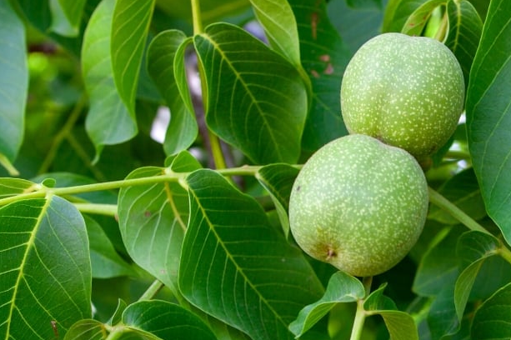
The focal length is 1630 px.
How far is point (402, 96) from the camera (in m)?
0.554
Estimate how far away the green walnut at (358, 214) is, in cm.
53.9
